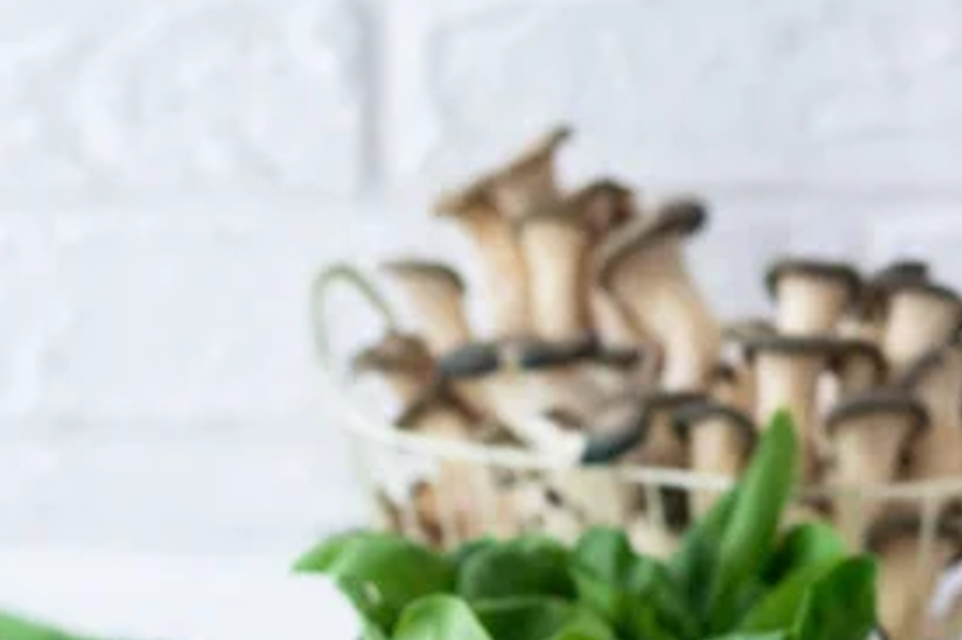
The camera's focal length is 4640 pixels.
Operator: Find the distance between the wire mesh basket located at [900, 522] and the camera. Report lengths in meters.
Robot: Maybe 1.307 meters.
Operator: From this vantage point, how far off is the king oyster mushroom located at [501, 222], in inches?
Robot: 53.4 inches or so.
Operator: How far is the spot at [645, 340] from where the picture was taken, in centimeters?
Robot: It's about 135.4 centimeters away.
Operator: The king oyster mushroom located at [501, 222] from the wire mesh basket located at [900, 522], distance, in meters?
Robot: Approximately 0.150 meters.
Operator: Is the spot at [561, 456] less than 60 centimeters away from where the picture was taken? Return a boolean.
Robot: false
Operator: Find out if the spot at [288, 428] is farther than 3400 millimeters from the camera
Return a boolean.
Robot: false
